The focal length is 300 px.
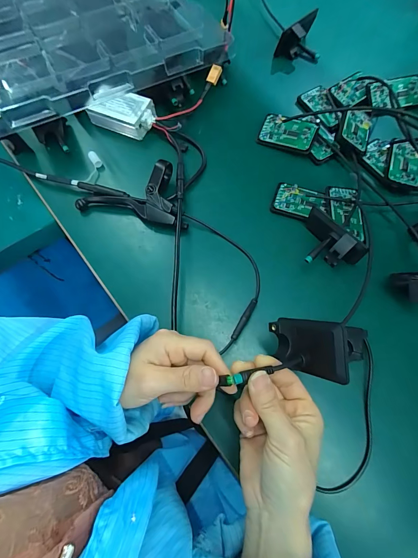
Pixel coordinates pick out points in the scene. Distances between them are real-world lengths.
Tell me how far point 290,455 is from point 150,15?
620mm

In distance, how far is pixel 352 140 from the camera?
404 millimetres

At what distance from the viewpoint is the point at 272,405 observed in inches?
8.82

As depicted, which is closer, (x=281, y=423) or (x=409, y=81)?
(x=281, y=423)

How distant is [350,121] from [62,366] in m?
0.47

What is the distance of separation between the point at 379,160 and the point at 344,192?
81mm

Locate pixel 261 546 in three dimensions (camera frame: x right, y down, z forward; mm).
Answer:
(38, 192, 211)

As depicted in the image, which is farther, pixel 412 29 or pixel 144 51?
pixel 412 29

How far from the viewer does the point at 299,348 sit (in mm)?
256

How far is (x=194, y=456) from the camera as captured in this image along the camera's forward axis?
385 mm

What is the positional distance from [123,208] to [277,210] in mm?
212

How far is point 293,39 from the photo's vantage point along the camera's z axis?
480 millimetres

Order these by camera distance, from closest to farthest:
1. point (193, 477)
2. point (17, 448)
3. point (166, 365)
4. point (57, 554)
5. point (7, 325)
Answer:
point (57, 554) < point (17, 448) < point (166, 365) < point (7, 325) < point (193, 477)

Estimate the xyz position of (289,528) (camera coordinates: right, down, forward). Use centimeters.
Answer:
(5.7, 17.6, 20.7)

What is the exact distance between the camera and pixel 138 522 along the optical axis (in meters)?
0.21

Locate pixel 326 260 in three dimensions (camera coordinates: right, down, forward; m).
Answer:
(0.149, -0.024, 0.374)

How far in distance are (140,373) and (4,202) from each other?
0.42 metres

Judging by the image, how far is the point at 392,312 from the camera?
35.5cm

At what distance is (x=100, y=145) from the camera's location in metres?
0.47

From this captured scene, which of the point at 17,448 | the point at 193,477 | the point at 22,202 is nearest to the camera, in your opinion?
the point at 17,448

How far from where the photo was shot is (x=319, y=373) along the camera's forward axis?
248 mm

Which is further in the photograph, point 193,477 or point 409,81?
point 409,81

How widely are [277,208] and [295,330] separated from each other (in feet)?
0.65
